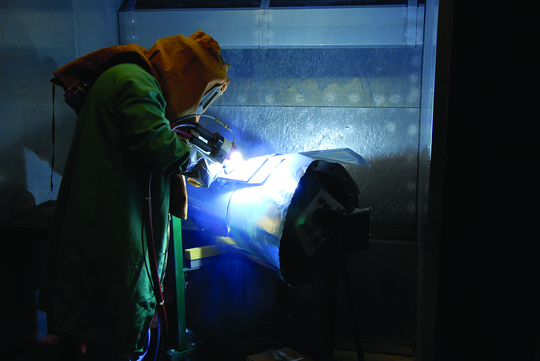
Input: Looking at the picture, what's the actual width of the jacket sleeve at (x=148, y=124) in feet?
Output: approx. 0.6 feet
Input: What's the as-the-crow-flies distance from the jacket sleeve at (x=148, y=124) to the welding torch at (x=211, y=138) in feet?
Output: approx. 1.6 feet
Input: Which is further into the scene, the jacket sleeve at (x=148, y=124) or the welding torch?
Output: the welding torch
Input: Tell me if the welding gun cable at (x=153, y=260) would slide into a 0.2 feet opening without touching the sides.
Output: yep
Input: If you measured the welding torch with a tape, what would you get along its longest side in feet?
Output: approx. 1.1 feet
